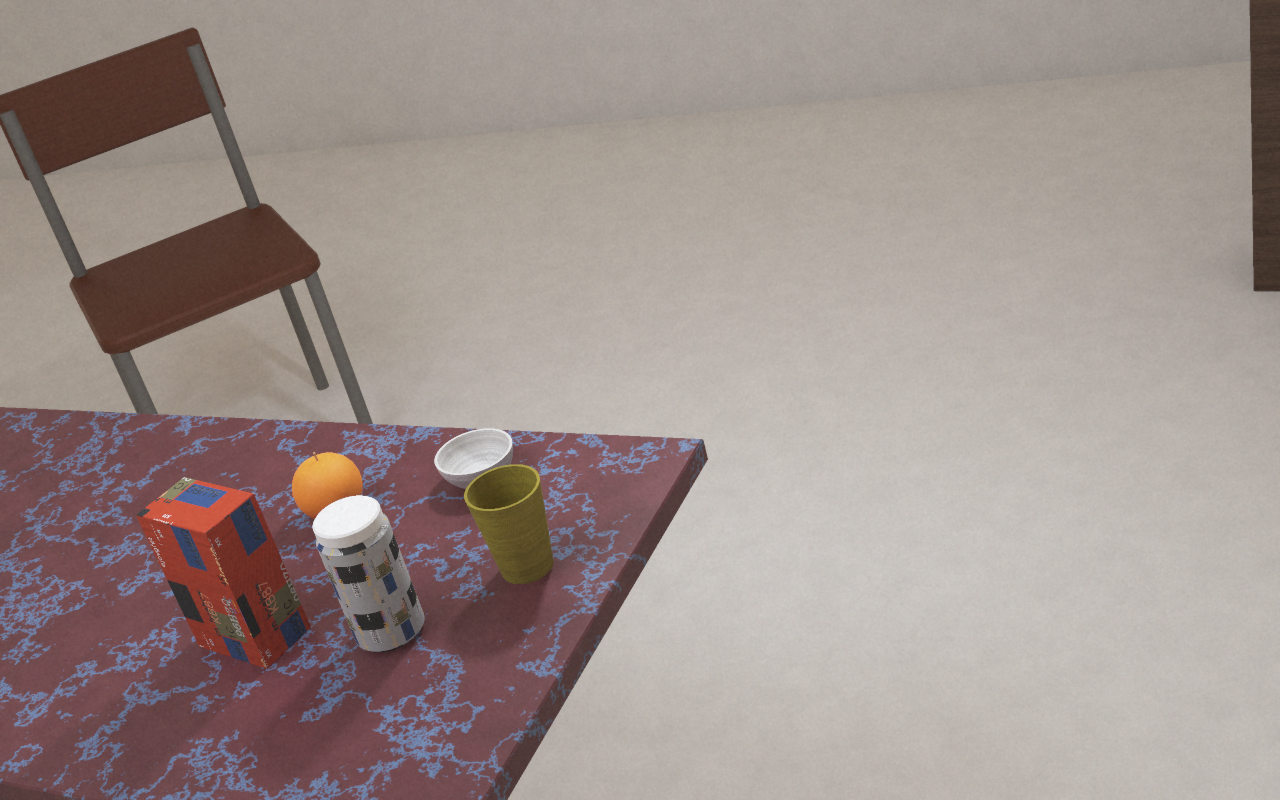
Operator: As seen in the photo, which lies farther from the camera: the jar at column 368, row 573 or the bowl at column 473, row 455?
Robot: bowl
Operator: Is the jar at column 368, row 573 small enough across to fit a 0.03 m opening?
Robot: no
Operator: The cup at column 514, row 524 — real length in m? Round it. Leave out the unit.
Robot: 0.1
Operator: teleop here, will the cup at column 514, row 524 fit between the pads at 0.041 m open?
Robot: no
